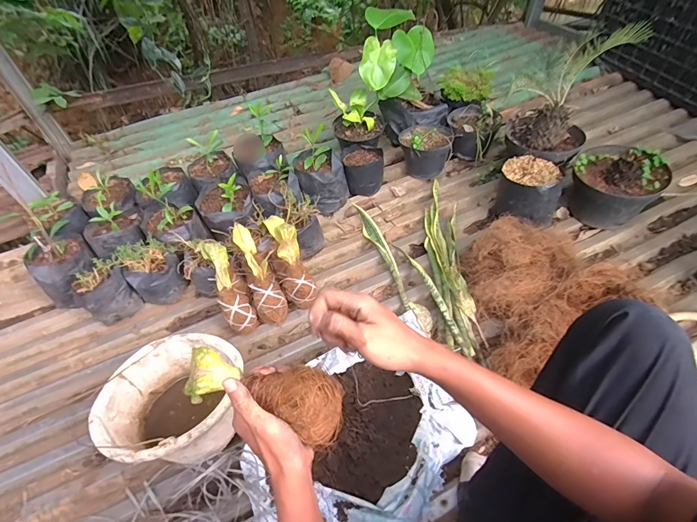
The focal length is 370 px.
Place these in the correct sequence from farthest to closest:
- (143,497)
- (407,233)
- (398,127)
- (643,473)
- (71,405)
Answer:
(398,127) → (407,233) → (71,405) → (143,497) → (643,473)

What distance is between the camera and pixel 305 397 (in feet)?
1.29

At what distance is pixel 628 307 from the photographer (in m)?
0.42

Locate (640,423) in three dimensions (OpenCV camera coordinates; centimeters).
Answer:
(31.1, 17.3, 39.3)

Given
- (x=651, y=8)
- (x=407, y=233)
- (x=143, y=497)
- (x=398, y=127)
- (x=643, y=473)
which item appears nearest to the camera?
(x=643, y=473)

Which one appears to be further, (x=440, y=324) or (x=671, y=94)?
(x=671, y=94)

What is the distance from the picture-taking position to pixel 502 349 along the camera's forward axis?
0.74 meters

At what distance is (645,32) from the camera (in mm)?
959

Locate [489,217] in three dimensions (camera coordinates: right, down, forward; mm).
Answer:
(413, -129, 1080)

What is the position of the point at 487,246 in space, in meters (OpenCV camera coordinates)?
(0.317, -0.033, 0.843)

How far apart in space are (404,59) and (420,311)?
769 millimetres

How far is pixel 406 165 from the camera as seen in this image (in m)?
1.19

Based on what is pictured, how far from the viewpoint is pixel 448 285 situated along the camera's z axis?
0.90m

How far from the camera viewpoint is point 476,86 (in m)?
1.24

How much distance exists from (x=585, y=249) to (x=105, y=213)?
1.27m

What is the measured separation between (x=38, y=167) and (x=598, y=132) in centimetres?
215.0

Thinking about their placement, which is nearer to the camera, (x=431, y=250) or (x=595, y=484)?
(x=595, y=484)

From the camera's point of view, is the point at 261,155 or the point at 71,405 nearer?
the point at 71,405

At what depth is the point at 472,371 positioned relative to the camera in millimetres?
367

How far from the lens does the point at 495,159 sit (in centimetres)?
115.7

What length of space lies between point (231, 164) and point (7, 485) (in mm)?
891

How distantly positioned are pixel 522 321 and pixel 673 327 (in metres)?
0.38
